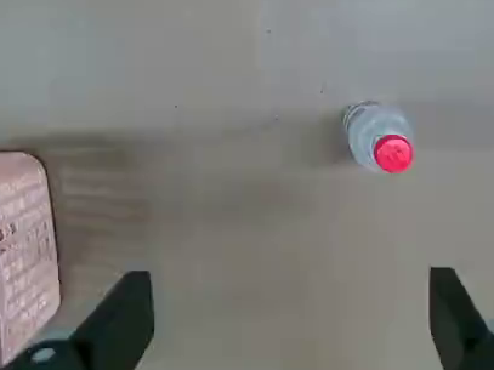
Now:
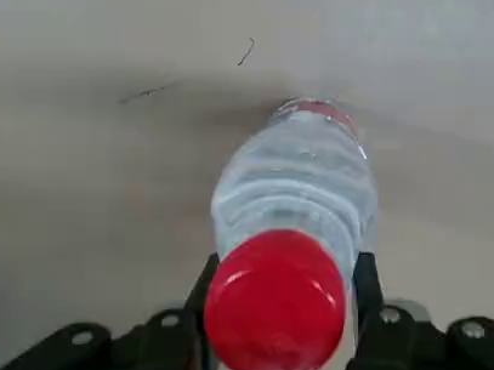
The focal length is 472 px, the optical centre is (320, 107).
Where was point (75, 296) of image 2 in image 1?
[264, 235]
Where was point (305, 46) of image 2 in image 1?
[354, 75]
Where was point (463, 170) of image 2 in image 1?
[450, 118]
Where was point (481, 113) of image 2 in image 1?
[452, 86]
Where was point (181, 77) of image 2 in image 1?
[295, 105]
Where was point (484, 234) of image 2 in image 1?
[471, 149]
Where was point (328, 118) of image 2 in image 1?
[377, 107]
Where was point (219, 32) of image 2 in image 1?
[309, 78]
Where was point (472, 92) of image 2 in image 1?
[445, 77]
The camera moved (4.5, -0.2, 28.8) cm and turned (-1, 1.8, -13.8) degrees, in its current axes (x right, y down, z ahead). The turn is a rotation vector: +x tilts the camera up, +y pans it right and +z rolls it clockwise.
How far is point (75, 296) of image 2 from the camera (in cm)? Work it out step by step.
In image 1: (264, 235)
Lens distortion: small
With the camera's turn undone = (264, 235) rotated by (1, -1.8, 13.8) degrees = (221, 208)
Disparity in x = 221 - 75 = 146 px
Pixels from centre = 221 - 320 = -99 px
Depth = (focal length · move right - pixels from centre · move ahead) / disparity = (472 · 4.5 - (-99) · 28.8) / 146 = (2124 - (-2851.2)) / 146 = 4975.2 / 146 = 34.1 cm
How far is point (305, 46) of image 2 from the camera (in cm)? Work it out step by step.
In image 1: (354, 75)
Lens distortion: small
With the camera's turn undone = (354, 75) rotated by (1, -1.8, 13.8) degrees = (347, 74)
Disparity in x = 347 - 305 = 42 px
Pixels from centre = 347 - 320 = 27 px
Depth = (focal length · move right - pixels from centre · move ahead) / disparity = (472 · 4.5 - 27 · 28.8) / 42 = (2124 - 777.6) / 42 = 1346.4 / 42 = 32.1 cm
